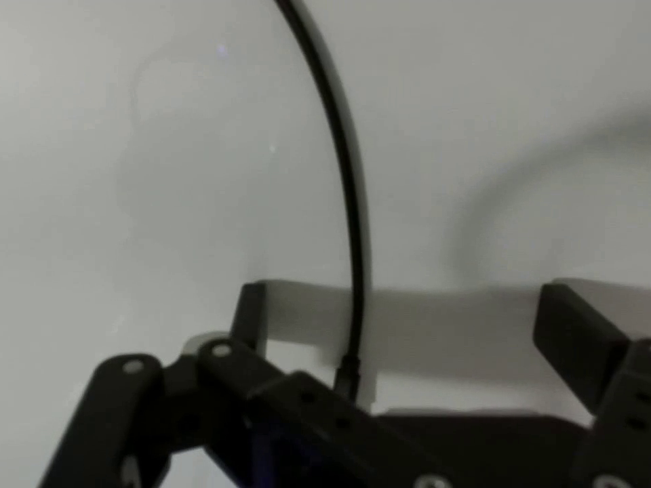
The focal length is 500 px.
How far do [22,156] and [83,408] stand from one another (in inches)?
3.43

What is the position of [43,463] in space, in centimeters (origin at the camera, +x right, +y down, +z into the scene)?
(-10.4, 8.1, 18.2)

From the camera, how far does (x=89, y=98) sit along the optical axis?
14.0cm

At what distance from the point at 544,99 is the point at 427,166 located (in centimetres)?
4.0

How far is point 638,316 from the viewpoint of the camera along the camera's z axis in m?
0.184

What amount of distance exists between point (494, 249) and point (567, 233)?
0.026 meters

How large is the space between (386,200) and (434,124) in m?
0.028

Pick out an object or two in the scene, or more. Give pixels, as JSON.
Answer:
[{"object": "black phone charger cable", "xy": [346, 159]}]

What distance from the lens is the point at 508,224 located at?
0.551ft

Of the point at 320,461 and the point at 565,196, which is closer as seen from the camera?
the point at 320,461

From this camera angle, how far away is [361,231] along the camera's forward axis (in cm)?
16.2

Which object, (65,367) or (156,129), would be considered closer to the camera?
(156,129)

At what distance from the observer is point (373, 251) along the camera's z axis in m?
0.165

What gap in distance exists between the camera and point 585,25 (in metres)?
0.148

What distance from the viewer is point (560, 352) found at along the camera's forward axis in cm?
14.7

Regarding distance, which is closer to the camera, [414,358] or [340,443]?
[340,443]

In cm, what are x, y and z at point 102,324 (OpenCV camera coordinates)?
(-7.5, 2.7, 16.5)

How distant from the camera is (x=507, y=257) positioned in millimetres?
172
